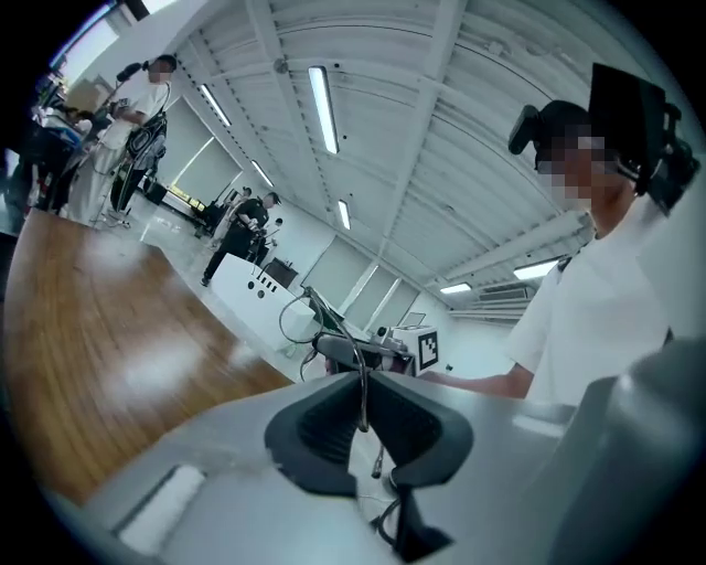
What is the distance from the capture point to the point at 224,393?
0.277m

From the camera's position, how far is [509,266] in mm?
2033

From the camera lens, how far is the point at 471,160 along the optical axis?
1300 millimetres

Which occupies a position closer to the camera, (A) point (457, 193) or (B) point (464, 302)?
(A) point (457, 193)

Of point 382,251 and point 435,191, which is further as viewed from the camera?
point 382,251

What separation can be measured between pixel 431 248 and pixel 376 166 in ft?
6.504

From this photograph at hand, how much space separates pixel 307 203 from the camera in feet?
15.411

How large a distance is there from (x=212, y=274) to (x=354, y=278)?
3368 millimetres

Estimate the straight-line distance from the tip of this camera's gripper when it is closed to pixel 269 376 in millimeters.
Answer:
491

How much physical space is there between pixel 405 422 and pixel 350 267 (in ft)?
15.235

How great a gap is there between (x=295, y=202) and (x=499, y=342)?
639.4 cm

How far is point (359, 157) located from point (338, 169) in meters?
0.696

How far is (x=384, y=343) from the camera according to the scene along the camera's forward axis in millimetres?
252

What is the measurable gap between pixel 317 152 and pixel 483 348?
5.318 m

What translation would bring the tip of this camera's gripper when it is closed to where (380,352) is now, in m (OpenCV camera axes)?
(0.020, 0.033, 0.097)

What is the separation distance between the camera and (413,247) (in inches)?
147.40

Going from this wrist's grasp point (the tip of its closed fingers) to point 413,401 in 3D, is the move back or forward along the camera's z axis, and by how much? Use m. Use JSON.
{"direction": "back", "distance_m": 0.040}

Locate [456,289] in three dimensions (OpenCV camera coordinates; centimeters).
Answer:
(209.9, 8.1, 328.8)

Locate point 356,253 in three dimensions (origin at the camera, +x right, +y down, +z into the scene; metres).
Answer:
(-0.043, -0.931, 4.684)

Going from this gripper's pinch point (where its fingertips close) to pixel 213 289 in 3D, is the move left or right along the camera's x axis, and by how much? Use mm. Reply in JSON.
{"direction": "left", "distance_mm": 2065}

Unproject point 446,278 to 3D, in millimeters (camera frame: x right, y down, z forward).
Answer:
(1970, -164, 3491)

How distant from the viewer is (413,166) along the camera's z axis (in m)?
1.743

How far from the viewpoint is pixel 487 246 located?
2198 millimetres

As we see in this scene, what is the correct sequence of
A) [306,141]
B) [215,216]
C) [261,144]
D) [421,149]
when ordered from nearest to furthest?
[421,149]
[306,141]
[261,144]
[215,216]

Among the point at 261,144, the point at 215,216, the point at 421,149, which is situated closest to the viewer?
the point at 421,149

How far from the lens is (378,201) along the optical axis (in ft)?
9.957

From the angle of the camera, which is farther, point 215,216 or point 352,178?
point 215,216
